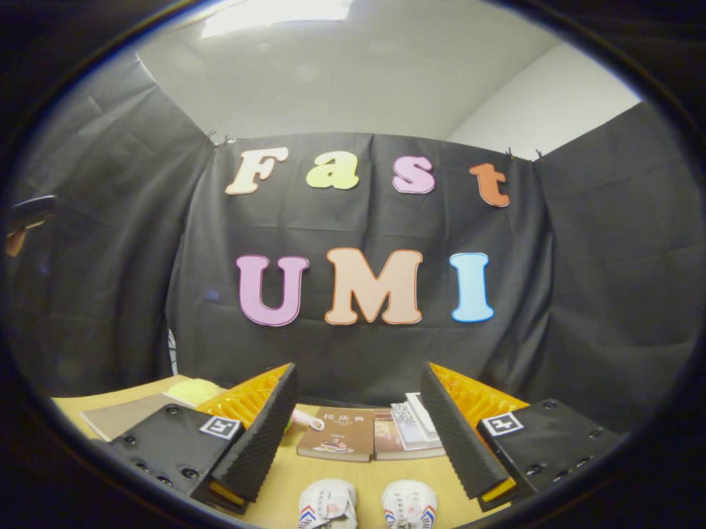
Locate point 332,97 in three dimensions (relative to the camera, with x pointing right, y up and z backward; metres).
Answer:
(-0.209, 1.751, -1.683)

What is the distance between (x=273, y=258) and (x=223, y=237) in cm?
27.8

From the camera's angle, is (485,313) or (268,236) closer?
(485,313)

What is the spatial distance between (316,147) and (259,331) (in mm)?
1024

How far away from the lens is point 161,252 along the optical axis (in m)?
0.81

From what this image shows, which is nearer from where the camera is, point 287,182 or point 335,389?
point 335,389

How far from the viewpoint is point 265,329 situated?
2.844 ft

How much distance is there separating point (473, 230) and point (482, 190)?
0.24m

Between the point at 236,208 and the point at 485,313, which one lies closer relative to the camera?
the point at 485,313

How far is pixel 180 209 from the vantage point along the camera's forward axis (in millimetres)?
916

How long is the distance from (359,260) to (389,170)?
0.50 meters

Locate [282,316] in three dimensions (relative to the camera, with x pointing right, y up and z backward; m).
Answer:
(-0.270, -0.225, -0.878)

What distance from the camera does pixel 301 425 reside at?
51.1 cm

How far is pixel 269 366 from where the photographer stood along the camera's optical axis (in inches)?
32.52

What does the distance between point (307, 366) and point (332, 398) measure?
17.8 centimetres

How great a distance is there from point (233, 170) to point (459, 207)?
44.46 inches

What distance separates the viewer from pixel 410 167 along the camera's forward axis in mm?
1010

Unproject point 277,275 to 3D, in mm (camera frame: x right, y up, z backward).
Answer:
(-298, -46, -920)

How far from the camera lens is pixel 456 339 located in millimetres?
804

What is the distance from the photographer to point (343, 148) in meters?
1.07

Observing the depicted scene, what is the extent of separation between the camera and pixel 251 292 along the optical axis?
902mm
